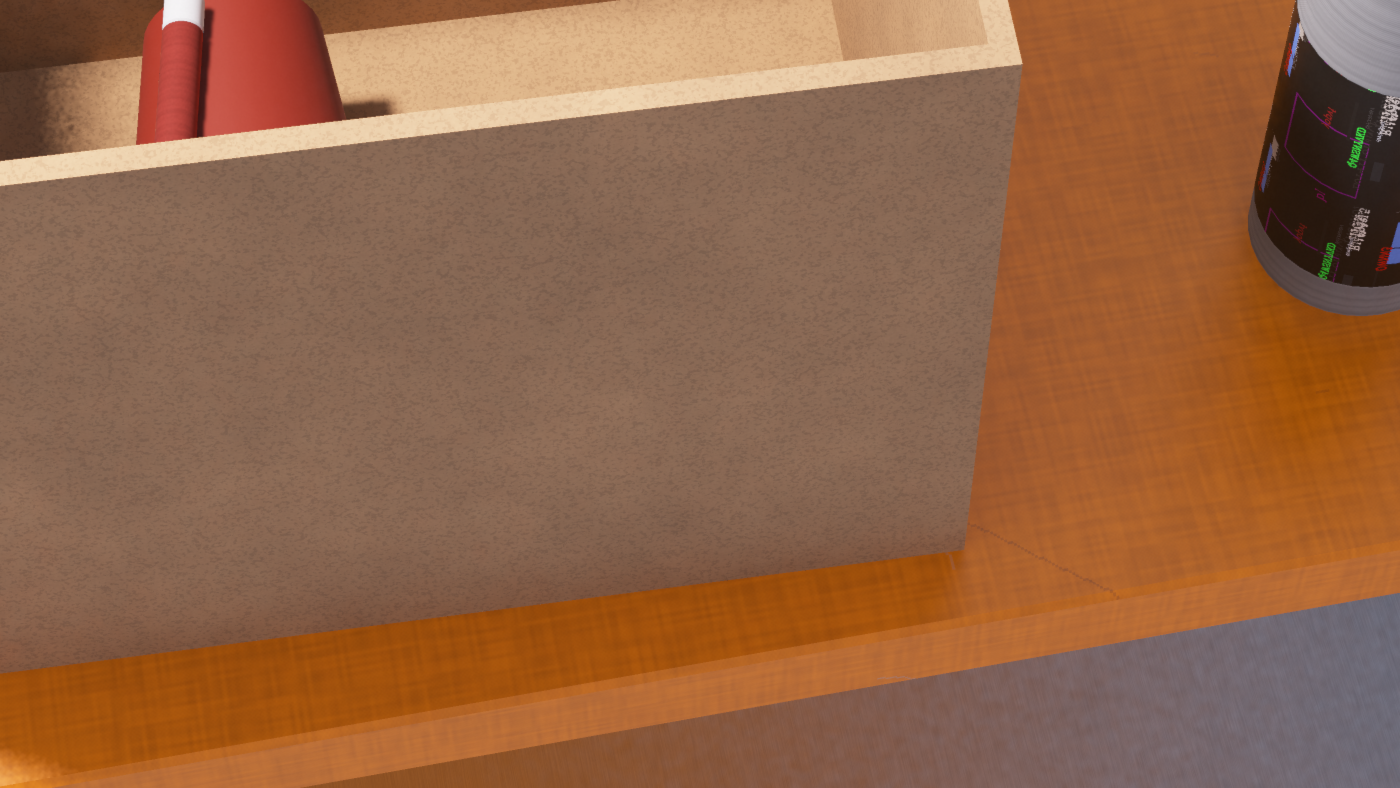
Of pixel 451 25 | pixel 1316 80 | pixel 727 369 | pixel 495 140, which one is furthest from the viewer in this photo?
pixel 451 25

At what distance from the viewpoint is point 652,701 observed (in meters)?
0.971

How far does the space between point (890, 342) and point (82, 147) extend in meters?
0.282

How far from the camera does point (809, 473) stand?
931mm

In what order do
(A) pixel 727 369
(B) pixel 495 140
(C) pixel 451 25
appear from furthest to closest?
(C) pixel 451 25 > (A) pixel 727 369 > (B) pixel 495 140

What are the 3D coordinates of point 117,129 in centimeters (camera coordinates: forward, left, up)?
(104.8, 16.7, 7.6)

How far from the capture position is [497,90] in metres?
1.054

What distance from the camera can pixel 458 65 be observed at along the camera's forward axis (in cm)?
105.9

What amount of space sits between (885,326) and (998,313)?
0.148m

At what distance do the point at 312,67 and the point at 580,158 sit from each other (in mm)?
214

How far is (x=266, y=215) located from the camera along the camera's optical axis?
31.45 inches

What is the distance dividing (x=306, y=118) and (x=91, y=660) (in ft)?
0.508

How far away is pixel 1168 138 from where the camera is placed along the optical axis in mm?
1048

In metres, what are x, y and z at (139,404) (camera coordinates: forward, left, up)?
(0.858, 0.132, -0.002)

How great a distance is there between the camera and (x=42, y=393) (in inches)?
33.37

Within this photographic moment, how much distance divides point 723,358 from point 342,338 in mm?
94

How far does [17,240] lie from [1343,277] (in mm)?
386

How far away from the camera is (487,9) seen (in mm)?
1065

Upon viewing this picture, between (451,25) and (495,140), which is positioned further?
(451,25)

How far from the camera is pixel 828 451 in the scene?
0.923 meters

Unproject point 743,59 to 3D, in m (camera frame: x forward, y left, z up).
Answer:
(1.059, -0.013, 0.097)

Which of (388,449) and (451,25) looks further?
(451,25)
